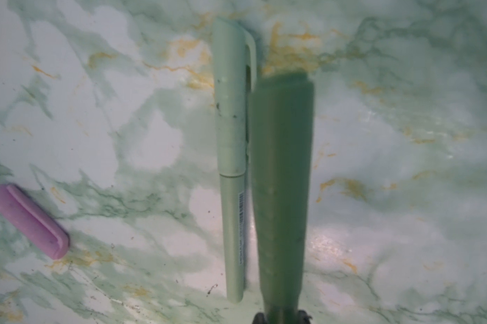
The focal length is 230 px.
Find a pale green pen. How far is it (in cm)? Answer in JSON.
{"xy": [233, 44], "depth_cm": 8.7}
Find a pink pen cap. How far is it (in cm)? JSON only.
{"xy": [5, 196], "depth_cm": 15.4}
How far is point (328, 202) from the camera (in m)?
0.114
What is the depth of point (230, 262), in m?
0.129
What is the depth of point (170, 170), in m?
0.127
